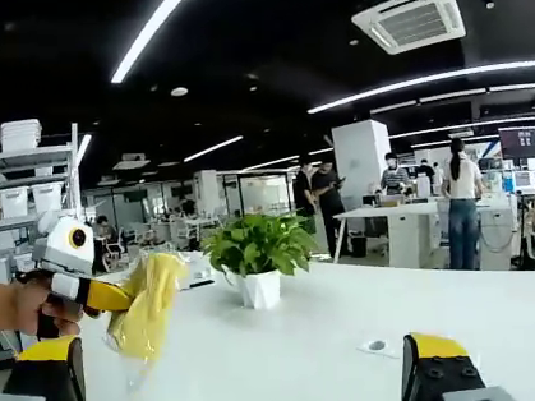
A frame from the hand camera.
the plant is the destination; in depth from the camera, the white strip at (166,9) goes closer
To reach the plant, the white strip would have to move horizontally in the image, toward the right.
Vertical direction of the white strip from the plant in the frame: up
